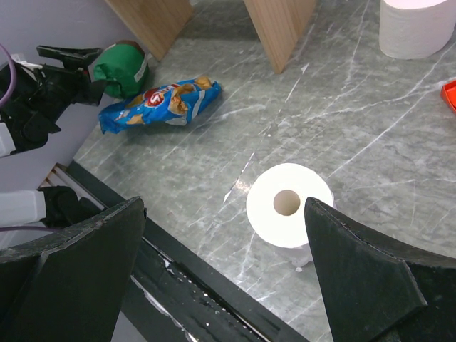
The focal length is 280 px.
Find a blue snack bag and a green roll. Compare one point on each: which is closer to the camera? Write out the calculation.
Blue snack bag: pixel (173, 103), depth ≈ 52.2 cm
Green roll: pixel (121, 65), depth ≈ 70.5 cm
Compare the depths: 52.2 < 70.5
Closer to the camera: blue snack bag
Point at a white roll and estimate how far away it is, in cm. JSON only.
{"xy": [417, 28], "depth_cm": 42.1}
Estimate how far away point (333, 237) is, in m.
0.105
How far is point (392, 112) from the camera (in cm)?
45.0
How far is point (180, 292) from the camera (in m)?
0.471
